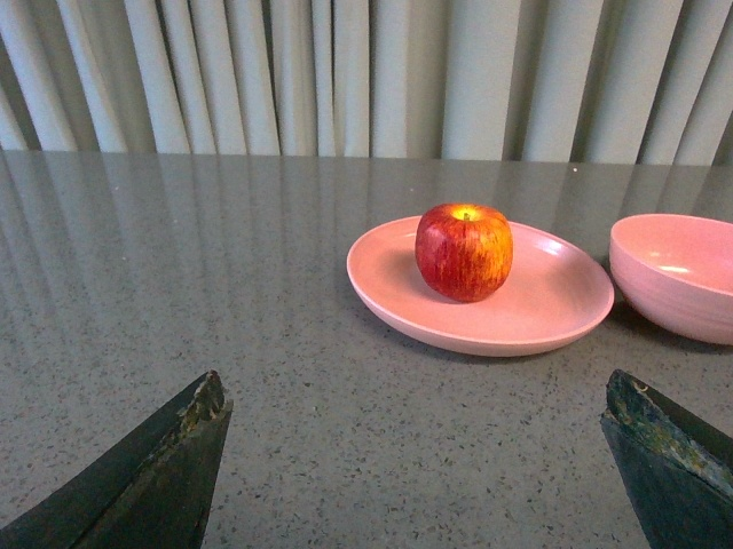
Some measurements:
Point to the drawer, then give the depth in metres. I can't spot any drawer.
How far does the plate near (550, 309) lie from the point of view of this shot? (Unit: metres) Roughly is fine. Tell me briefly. From the viewpoint of this photo, the plate near (550, 309) is 0.33 m away.
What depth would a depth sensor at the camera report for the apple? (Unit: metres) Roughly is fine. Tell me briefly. The distance from the camera to the apple is 0.31 m.
